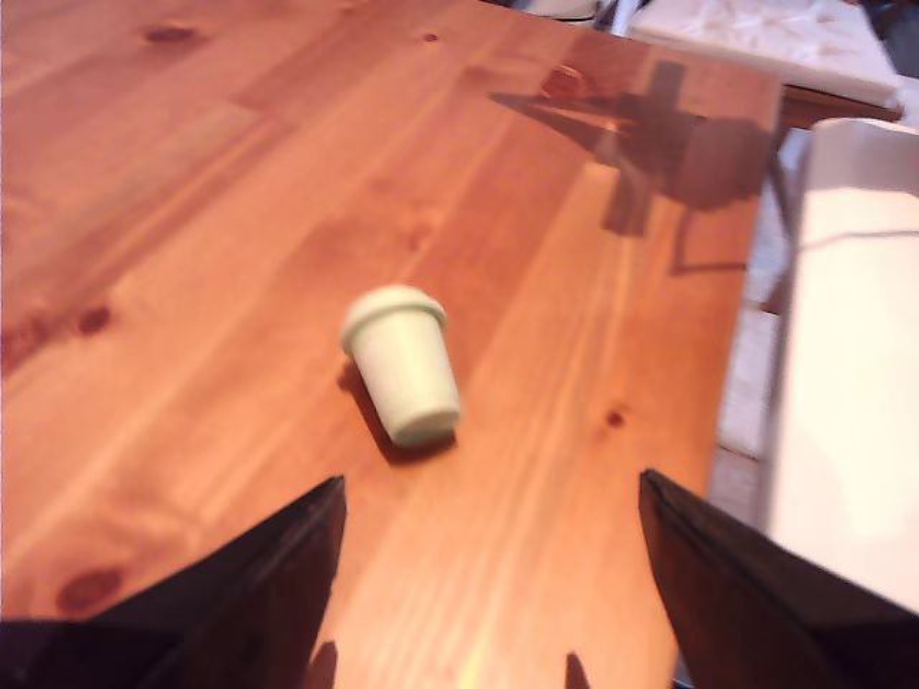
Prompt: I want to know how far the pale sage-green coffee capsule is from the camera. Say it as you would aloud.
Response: Twenty centimetres.

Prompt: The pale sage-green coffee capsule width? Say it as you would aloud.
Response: Three centimetres.

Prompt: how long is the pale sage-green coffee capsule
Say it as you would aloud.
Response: Five centimetres.

